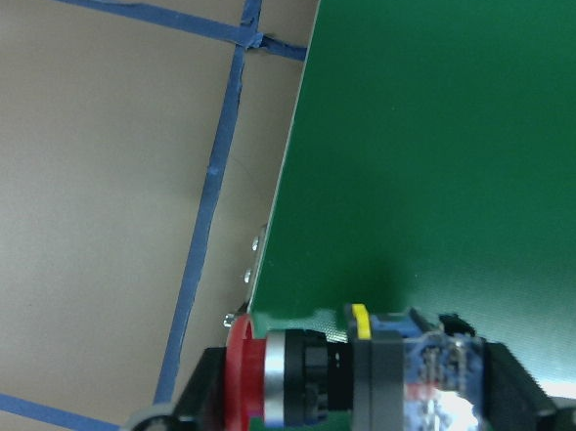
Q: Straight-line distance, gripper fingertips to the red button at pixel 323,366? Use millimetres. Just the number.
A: 27
